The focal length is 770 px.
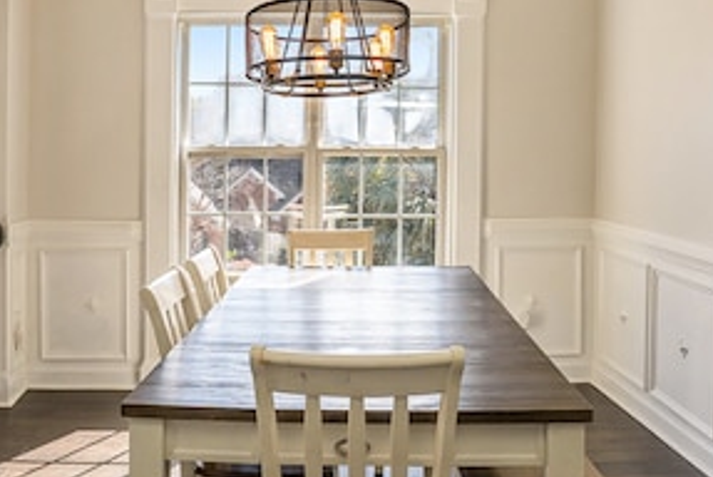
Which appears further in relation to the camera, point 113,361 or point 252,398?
point 113,361

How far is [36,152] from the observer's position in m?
4.23

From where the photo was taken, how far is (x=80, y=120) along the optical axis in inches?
166

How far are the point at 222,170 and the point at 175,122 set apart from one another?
386mm

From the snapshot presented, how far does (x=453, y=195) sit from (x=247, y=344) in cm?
230

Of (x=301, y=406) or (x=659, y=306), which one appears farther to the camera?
(x=659, y=306)

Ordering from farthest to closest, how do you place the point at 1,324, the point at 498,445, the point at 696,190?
the point at 1,324, the point at 696,190, the point at 498,445

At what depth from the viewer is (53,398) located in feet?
13.8

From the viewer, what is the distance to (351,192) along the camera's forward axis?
14.6 feet

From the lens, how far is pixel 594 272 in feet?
14.6

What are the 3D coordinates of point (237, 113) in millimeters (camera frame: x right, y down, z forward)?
(-693, -739, 4374)

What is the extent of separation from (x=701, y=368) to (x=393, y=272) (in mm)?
1367

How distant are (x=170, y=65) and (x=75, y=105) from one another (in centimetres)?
57

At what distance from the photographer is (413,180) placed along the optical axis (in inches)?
175

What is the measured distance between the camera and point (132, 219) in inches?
169

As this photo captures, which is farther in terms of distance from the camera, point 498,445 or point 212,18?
point 212,18

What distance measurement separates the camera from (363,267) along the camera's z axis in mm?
3734

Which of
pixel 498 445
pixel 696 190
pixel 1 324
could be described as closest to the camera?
pixel 498 445

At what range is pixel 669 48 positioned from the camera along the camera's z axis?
11.5 feet

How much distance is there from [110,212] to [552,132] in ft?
8.35

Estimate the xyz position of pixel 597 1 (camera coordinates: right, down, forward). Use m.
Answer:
(1.37, -1.36, 4.24)

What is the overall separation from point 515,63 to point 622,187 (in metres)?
0.90

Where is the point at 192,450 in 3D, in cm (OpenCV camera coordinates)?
(-39, 49, 187)
